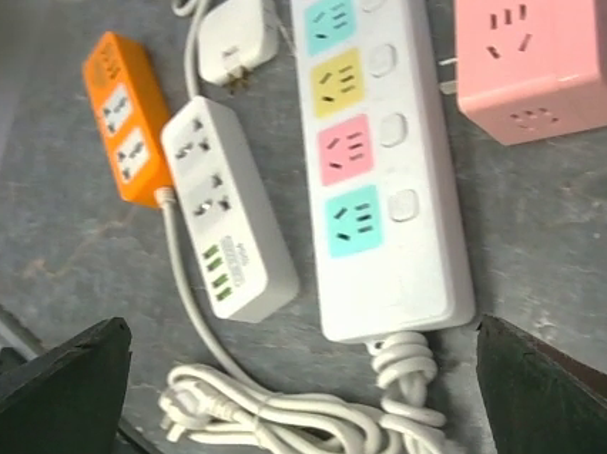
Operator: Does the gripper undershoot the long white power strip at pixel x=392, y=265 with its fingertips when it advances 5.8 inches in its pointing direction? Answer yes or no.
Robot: No.
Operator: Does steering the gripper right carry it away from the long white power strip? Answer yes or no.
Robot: No.
